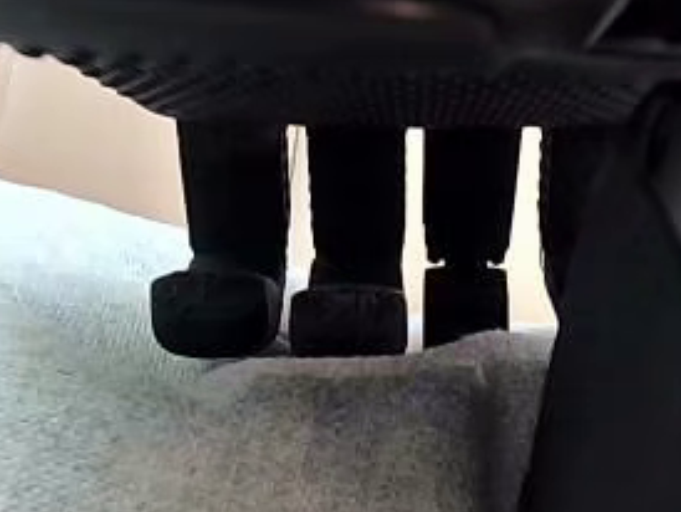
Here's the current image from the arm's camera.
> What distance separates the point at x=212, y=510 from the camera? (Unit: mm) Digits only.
83
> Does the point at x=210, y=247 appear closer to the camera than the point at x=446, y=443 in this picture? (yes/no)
no
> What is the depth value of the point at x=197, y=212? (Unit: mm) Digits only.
121
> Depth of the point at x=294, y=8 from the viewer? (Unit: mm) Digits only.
56
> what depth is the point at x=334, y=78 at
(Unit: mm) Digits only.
67
